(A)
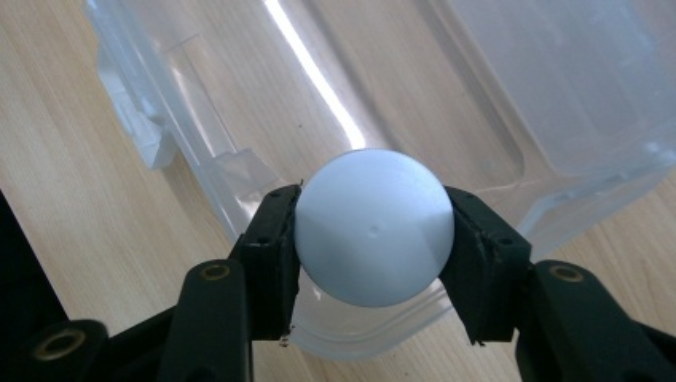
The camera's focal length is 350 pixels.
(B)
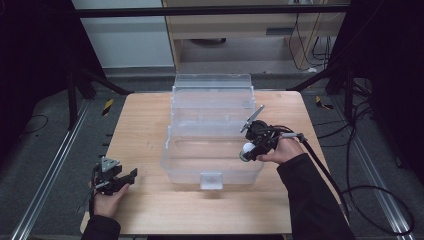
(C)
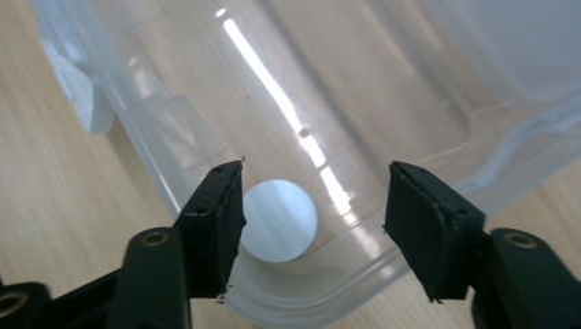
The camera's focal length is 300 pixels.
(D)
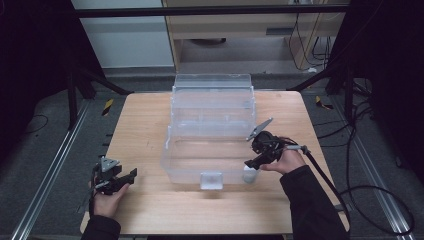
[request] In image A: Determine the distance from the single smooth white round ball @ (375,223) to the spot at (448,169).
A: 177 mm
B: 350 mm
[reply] A
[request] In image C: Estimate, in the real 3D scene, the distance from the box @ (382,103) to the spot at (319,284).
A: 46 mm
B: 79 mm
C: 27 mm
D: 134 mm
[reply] D
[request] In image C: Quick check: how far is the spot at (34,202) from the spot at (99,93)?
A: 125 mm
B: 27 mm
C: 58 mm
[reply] A
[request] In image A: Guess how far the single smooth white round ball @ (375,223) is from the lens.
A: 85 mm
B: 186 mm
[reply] A
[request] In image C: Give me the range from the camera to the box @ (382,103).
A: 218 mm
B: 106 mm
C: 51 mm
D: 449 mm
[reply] A
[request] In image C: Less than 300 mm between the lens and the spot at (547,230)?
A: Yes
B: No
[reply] A
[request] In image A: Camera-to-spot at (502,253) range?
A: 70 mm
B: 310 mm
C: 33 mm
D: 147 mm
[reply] A
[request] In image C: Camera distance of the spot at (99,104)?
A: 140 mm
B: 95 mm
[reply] A
